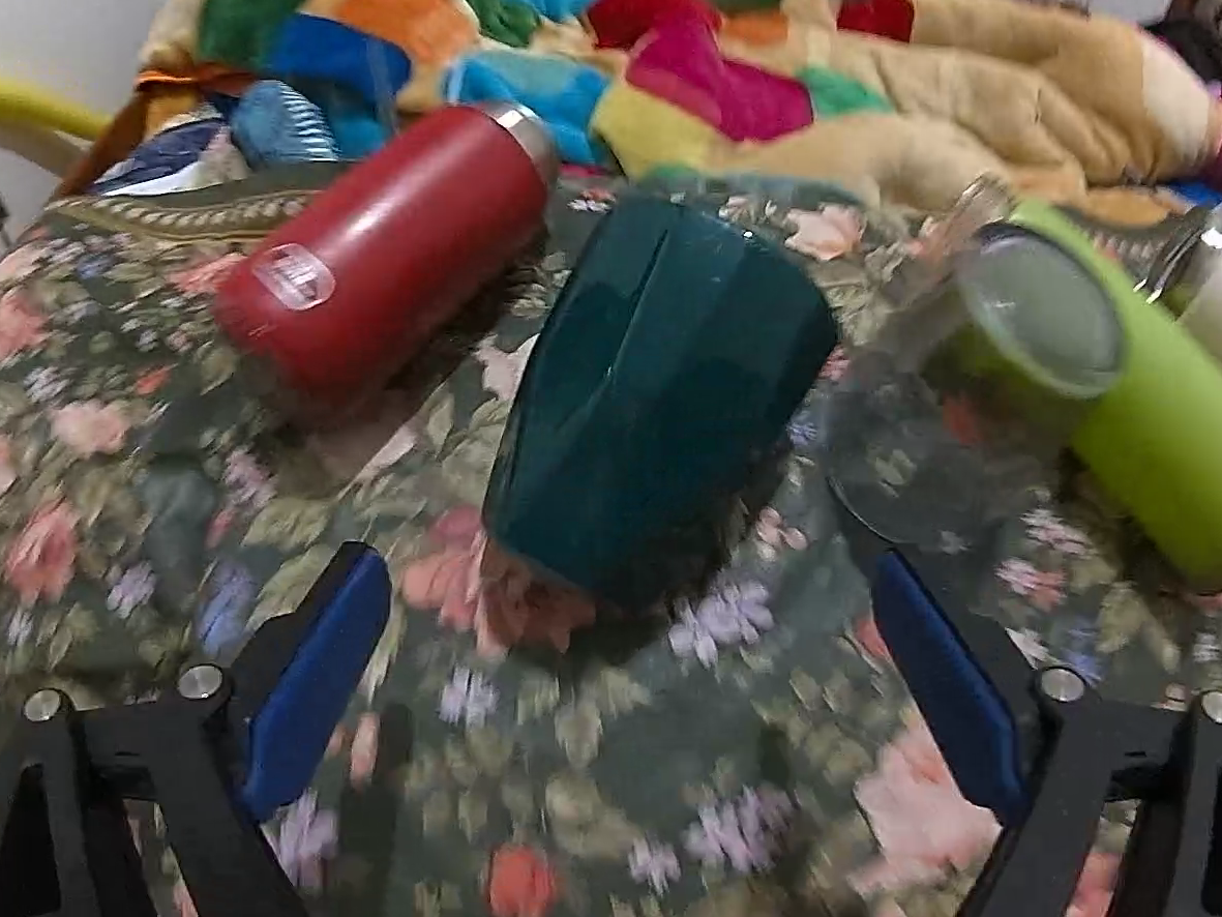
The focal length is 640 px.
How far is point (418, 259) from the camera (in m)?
0.17
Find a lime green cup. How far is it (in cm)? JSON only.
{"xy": [1157, 425], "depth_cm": 15.6}
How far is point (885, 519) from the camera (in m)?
0.17
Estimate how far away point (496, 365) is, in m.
0.21
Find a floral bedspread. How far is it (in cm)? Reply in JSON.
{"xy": [588, 829], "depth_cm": 13.2}
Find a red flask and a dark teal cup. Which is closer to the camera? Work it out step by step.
Red flask: at (401, 249), depth ~ 17.1 cm
Dark teal cup: at (660, 394), depth ~ 13.1 cm
Depths: 13.1 < 17.1
Closer to the camera: dark teal cup
